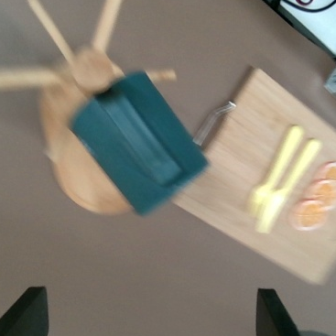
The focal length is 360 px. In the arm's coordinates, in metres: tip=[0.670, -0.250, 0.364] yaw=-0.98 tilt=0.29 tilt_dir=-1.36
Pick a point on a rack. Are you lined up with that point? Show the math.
Rack: pixel (94, 68)
Going straight down, the gripper lands at: (97, 173)
Offset right in the image ≈ -0.014 m
Offset up in the image ≈ 0.115 m
Image right, in the arm's axes = (cos(yaw), sin(yaw)) = (cos(-0.98), sin(-0.98)) = (0.557, -0.830)
Image up, in the arm's axes = (-sin(yaw), cos(yaw)) = (0.830, 0.557)
Move = offset right × image right + offset up × image up = -0.014 × (0.557, -0.830) + 0.115 × (0.830, 0.557) = (0.088, 0.076) m
Goal = tip + move = (0.670, -0.250) + (0.088, 0.076) = (0.758, -0.174) m
Length of the move = √(0.088² + 0.076²) = 0.116 m
Lined up (within 0.02 m)? 0.116 ≥ 0.02, so no
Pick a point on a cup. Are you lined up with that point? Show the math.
Cup: pixel (139, 144)
Going straight down, the gripper lands at: (97, 173)
Offset right in the image ≈ 0.011 m
Offset up in the image ≈ 0.068 m
Image right, in the arm's axes = (cos(yaw), sin(yaw)) = (cos(-0.98), sin(-0.98)) = (0.557, -0.830)
Image up, in the arm's axes = (-sin(yaw), cos(yaw)) = (0.830, 0.557)
Move = offset right × image right + offset up × image up = 0.011 × (0.557, -0.830) + 0.068 × (0.830, 0.557) = (0.063, 0.029) m
Goal = tip + move = (0.670, -0.250) + (0.063, 0.029) = (0.733, -0.221) m
Length of the move = √(0.063² + 0.029²) = 0.069 m
Lined up (within 0.02 m)? 0.069 ≥ 0.02, so no
